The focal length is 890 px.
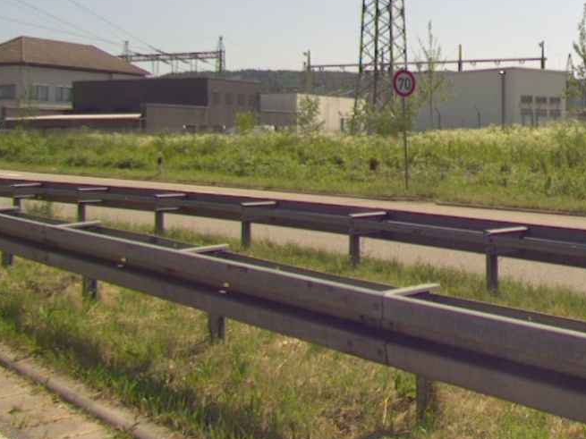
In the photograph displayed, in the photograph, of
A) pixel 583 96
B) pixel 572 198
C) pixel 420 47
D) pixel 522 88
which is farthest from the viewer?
pixel 522 88

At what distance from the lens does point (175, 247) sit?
36.8ft

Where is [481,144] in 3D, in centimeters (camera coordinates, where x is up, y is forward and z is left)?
(230, 2850, -612)

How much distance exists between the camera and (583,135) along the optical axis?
26419 millimetres

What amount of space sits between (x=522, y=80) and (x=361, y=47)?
24.7m

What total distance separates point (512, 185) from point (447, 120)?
60.5 feet

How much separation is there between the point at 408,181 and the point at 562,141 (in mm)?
5418

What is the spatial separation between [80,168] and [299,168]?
16.7 m

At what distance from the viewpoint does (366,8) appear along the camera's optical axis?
5992cm

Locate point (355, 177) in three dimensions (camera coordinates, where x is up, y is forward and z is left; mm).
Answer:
(1225, 27515, -1952)

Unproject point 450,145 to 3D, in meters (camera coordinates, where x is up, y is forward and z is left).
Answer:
(2.38, 29.66, -5.28)

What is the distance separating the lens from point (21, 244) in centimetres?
760

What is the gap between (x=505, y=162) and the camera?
79.8ft

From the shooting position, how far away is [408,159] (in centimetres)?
3028

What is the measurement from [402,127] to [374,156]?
270 inches

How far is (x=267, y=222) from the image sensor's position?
11.0 metres

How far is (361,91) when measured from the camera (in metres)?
60.1

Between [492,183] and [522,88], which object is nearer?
[492,183]

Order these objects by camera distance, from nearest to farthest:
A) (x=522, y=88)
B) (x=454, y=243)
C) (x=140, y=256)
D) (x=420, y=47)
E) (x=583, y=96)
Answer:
(x=454, y=243)
(x=140, y=256)
(x=583, y=96)
(x=420, y=47)
(x=522, y=88)

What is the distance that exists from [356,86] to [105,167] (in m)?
22.9

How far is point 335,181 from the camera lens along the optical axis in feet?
91.4

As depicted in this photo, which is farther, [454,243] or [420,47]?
[420,47]
